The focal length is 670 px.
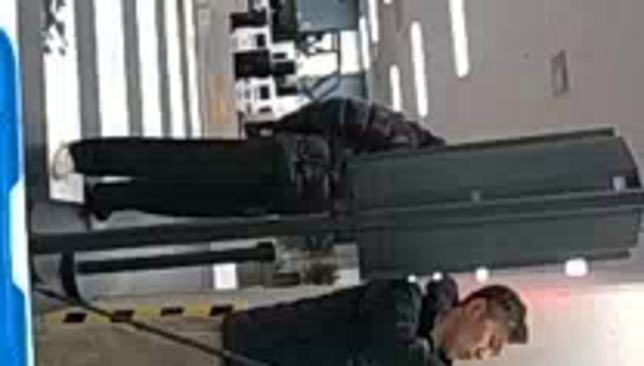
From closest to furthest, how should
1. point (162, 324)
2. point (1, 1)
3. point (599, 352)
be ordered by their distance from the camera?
1. point (1, 1)
2. point (162, 324)
3. point (599, 352)

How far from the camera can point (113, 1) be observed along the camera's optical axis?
3.84 meters

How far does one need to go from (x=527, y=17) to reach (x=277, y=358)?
403.7cm

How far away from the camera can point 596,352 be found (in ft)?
8.25

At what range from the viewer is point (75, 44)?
10.346 ft

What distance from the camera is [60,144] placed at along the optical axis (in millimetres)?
2840

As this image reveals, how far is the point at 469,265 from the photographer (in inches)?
74.73

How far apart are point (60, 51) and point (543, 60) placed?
3.46 metres

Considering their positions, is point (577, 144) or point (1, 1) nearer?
point (1, 1)

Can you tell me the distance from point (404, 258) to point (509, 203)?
0.30 m

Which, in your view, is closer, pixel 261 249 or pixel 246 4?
pixel 261 249

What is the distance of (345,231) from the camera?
1.75 meters

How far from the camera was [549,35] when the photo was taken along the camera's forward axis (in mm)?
4902

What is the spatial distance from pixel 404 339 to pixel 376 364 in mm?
106

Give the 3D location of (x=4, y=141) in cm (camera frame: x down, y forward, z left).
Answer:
(-3.3, 49.9, 24.9)

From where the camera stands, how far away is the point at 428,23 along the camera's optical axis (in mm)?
7342

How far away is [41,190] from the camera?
258.1 cm

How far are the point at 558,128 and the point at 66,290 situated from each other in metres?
3.45

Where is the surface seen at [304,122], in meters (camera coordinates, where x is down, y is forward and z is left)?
(-0.269, 3.043, 0.088)

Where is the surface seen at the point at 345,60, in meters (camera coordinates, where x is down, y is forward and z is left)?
(-1.332, 7.481, -0.221)

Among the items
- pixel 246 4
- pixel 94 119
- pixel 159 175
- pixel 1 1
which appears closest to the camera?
pixel 1 1

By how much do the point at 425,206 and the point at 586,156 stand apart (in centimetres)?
45.4

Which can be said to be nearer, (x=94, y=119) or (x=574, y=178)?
(x=574, y=178)
